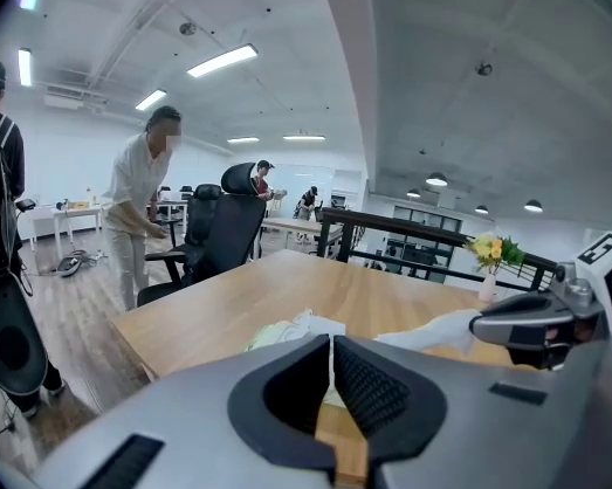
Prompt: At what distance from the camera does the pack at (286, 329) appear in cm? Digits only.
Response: 26

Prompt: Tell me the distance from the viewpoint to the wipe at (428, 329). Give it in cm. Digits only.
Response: 15

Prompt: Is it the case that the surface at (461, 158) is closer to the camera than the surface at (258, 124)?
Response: Yes.

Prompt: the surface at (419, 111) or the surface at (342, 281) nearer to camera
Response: surface at (342, 281)

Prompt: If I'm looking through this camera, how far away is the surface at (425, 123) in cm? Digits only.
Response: 286

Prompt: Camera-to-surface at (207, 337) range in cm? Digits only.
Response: 29

